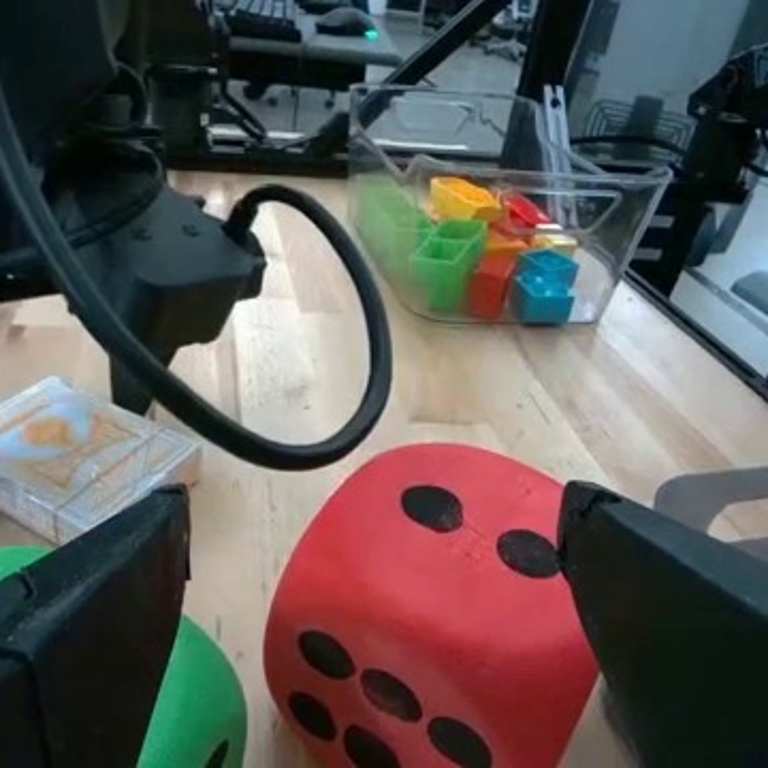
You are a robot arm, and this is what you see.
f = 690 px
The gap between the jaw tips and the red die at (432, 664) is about 65 millimetres.
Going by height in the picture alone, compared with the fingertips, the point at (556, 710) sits lower.
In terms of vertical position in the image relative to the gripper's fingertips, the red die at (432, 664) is further down.
